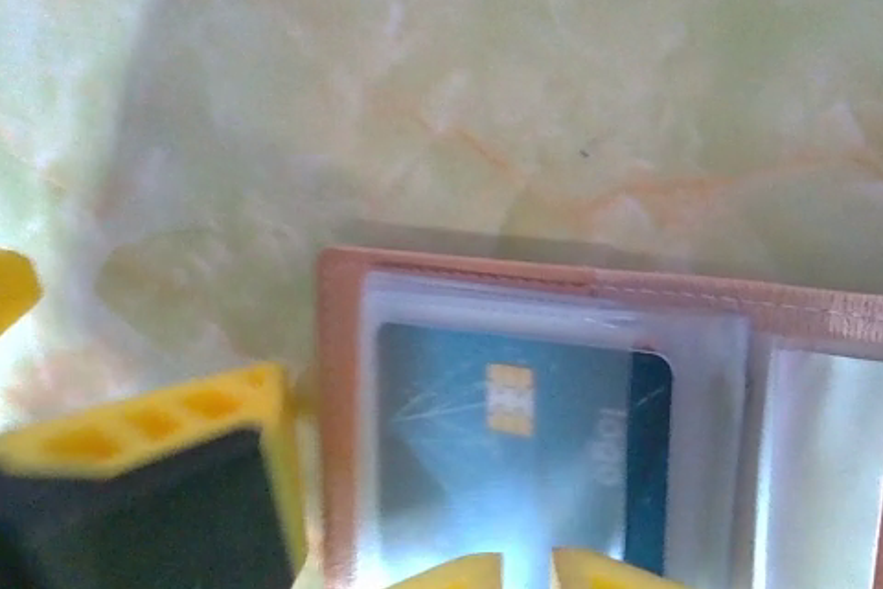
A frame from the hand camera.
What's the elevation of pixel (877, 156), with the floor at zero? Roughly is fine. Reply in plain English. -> Relative to the floor, the height of pixel (877, 156) is 0 in.
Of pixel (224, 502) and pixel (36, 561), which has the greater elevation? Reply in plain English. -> Of pixel (224, 502) and pixel (36, 561), pixel (36, 561) is higher.
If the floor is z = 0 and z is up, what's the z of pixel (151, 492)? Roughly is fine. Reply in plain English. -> Relative to the floor, the height of pixel (151, 492) is 2 in.
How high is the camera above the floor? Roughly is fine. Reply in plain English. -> The lens's height over the floor is 4 in.
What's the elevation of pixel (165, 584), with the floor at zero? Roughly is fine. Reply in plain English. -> Measured up from the floor, pixel (165, 584) is at 2 in.
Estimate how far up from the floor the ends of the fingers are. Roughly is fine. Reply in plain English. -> The tool tip's height over the floor is 1 in.
